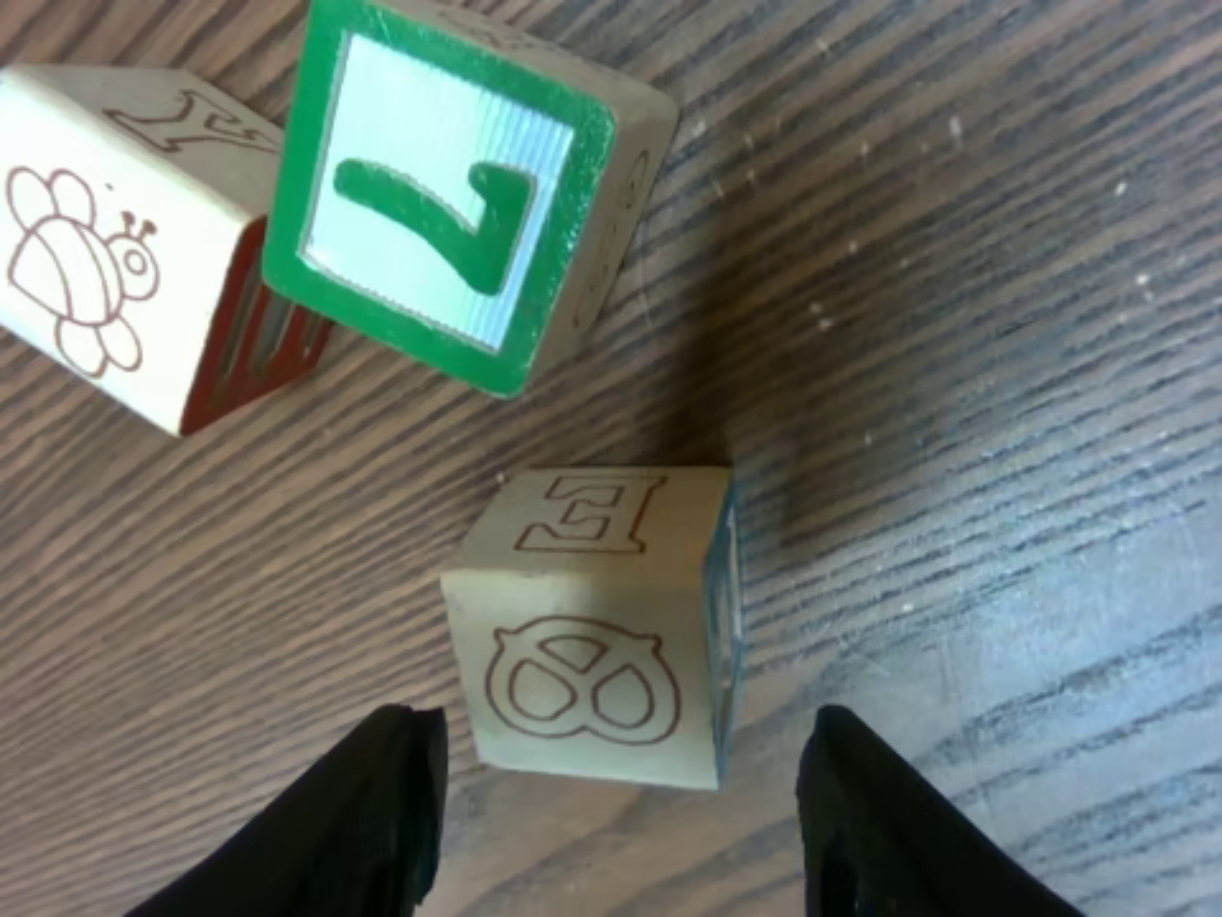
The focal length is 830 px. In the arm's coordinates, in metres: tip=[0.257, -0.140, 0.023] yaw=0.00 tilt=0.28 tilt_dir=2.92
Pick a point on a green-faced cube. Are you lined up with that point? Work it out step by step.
Green-faced cube: pixel (474, 143)
Spot straight below the gripper: (587, 749)
Error right in the picture ≈ -0.010 m
Error up in the picture ≈ 0.066 m
Picture right, in the arm's axes = (cos(yaw), sin(yaw)) = (cos(0.00), sin(0.00)) = (1.000, 0.000)
Picture up, in the arm's axes = (-sin(yaw), cos(yaw)) = (0.000, 1.000)
Move = error right × picture right + error up × picture up = -0.010 × (1.000, 0.000) + 0.066 × (0.000, 1.000) = (-0.010, 0.066) m
Target = tip + move = (0.257, -0.140) + (-0.010, 0.066) = (0.247, -0.074) m
Length of the move = √((-0.010)² + 0.066²) = 0.067 m
Lined up (within 0.02 m)? 0.067 ≥ 0.02, so no
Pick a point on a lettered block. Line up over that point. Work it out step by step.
Lettered block: pixel (594, 569)
Spot straight below the gripper: (587, 749)
Error right in the picture ≈ 0.000 m
Error up in the picture ≈ 0.023 m
Picture right, in the arm's axes = (cos(yaw), sin(yaw)) = (cos(0.00), sin(0.00)) = (1.000, 0.000)
Picture up, in the arm's axes = (-sin(yaw), cos(yaw)) = (0.000, 1.000)
Move = error right × picture right + error up × picture up = 0.000 × (1.000, 0.000) + 0.023 × (0.000, 1.000) = (0.000, 0.023) m
Target = tip + move = (0.257, -0.140) + (0.000, 0.023) = (0.257, -0.117) m
Length of the move = √(0.000² + 0.023²) = 0.023 m
Already lined up (within 0.02 m)? 0.023 ≥ 0.02, so no
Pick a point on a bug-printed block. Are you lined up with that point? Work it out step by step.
Bug-printed block: pixel (128, 161)
Spot straight below the gripper: (587, 749)
Error right in the picture ≈ -0.048 m
Error up in the picture ≈ 0.064 m
Picture right, in the arm's axes = (cos(yaw), sin(yaw)) = (cos(0.00), sin(0.00)) = (1.000, 0.000)
Picture up, in the arm's axes = (-sin(yaw), cos(yaw)) = (0.000, 1.000)
Move = error right × picture right + error up × picture up = -0.048 × (1.000, 0.000) + 0.064 × (0.000, 1.000) = (-0.048, 0.064) m
Target = tip + move = (0.257, -0.140) + (-0.048, 0.064) = (0.209, -0.076) m
Length of the move = √((-0.048)² + 0.064²) = 0.080 m
Lined up (within 0.02 m)? 0.080 ≥ 0.02, so no
